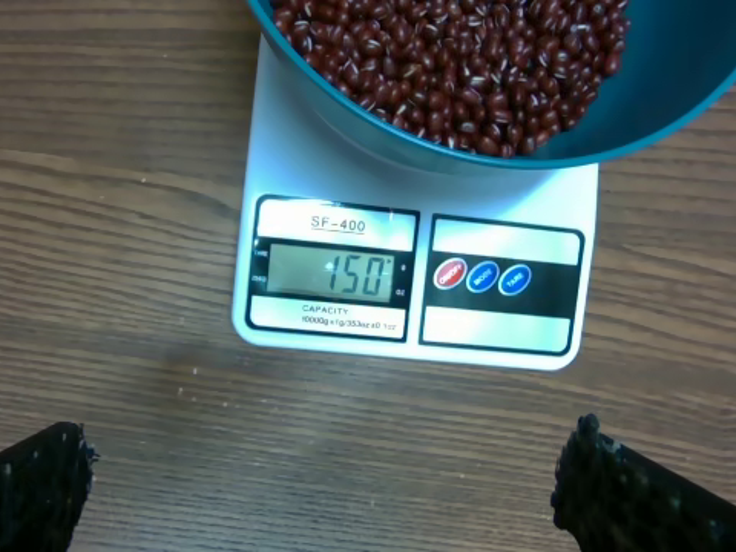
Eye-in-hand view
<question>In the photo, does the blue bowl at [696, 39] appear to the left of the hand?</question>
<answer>no</answer>
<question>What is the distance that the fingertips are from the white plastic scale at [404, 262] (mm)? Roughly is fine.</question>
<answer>about 125 mm</answer>
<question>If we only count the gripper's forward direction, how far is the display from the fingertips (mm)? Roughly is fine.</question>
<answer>about 117 mm</answer>
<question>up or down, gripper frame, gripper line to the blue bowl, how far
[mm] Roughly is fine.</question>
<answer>71 mm up</answer>
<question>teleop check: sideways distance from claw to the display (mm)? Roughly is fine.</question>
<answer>8 mm to the left</answer>
